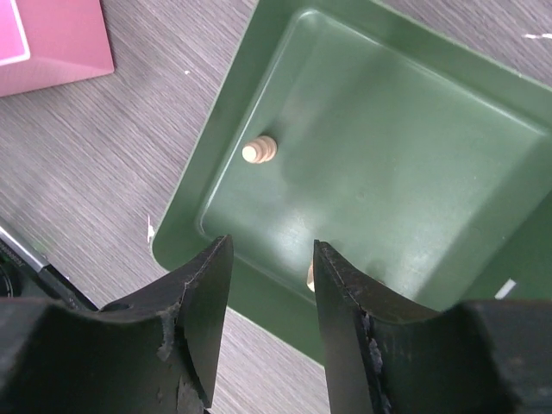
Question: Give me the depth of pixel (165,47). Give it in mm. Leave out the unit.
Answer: 233

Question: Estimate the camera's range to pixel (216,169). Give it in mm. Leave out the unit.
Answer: 240

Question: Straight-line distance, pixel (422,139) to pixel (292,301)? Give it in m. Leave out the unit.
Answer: 0.141

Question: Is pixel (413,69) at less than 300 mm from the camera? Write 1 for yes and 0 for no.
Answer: 1

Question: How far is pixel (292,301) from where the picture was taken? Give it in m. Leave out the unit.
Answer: 0.246

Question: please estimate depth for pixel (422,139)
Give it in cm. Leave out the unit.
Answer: 21.1

